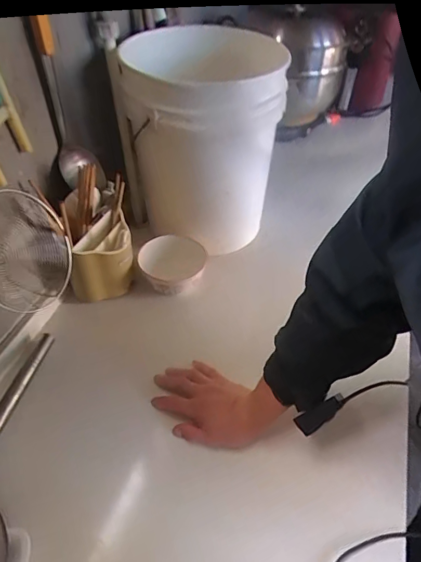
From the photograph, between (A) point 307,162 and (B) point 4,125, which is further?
(A) point 307,162

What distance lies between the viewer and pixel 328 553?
53.3 cm

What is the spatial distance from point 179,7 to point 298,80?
331 mm

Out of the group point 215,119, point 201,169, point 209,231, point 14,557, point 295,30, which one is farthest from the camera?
point 295,30

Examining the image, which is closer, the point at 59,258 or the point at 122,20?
the point at 59,258

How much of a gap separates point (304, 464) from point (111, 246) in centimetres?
44.2

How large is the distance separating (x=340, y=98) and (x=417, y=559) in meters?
1.203

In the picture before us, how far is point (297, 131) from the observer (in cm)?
110.5

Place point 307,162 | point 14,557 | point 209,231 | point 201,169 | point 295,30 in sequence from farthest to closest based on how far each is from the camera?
point 307,162 > point 295,30 > point 209,231 > point 201,169 > point 14,557

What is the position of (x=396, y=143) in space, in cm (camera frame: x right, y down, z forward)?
(14.1, -10.4, 31.3)

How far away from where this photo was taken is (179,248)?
0.749m

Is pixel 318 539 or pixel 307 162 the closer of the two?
pixel 318 539

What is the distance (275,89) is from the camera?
0.675 metres

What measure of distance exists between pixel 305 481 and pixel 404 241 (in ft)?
1.381

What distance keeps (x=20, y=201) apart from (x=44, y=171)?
0.413ft

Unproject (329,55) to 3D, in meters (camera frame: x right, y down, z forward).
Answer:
(0.310, -0.587, 1.081)

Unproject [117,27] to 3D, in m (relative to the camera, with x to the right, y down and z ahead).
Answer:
(-0.152, -0.413, 0.677)

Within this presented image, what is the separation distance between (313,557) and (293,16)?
1149 mm

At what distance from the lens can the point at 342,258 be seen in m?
0.411

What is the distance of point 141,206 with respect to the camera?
3.301ft

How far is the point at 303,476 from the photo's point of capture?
1.946 ft

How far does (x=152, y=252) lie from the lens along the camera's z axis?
73.3 centimetres

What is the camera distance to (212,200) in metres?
0.762
